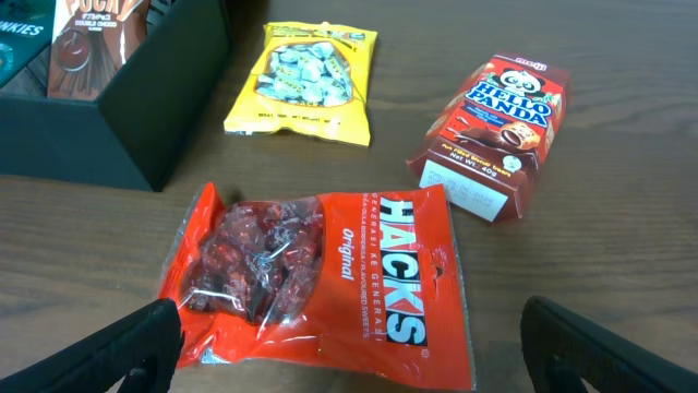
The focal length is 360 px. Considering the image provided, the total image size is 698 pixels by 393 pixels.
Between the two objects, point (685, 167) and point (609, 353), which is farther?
point (685, 167)

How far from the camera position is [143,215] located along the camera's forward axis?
0.771ft

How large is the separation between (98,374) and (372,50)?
0.328 meters

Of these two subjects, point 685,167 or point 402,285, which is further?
point 685,167

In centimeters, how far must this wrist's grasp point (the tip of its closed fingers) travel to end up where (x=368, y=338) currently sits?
7.8

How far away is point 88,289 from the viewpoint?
0.674 feet

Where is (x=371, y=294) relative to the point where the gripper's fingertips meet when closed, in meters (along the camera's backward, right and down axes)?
(-0.084, 0.013, 0.015)

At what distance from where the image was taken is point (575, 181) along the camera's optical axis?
0.263 meters

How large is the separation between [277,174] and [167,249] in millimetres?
88

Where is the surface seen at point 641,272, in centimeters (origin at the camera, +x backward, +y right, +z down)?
(-22.2, 18.8, 4.9)

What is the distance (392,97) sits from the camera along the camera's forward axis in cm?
31.1

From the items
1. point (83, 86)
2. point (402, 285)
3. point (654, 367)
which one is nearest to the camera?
point (654, 367)

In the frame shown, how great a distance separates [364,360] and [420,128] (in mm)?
190

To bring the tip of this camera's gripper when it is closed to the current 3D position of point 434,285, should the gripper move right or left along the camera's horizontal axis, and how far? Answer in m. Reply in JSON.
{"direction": "right", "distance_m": 0.048}

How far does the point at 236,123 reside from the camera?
0.269 meters

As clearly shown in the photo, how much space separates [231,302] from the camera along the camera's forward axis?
174 mm

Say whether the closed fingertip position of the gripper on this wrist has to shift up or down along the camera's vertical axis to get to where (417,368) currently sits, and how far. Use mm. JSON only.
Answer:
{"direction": "down", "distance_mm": 46}

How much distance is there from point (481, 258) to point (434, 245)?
0.043 metres

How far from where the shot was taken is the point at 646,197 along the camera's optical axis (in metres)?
0.257

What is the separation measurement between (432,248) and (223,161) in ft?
0.537

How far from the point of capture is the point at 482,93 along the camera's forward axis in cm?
25.7

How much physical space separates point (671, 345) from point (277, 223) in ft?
0.757

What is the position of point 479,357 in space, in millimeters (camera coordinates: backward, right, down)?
(-190, 72, 88)

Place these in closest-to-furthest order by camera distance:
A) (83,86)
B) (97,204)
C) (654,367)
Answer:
(654,367)
(97,204)
(83,86)

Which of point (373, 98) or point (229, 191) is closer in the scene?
point (229, 191)

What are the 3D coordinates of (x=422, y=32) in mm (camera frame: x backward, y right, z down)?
(-375, 82, -173)

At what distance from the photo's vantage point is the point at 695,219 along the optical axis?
9.69 inches
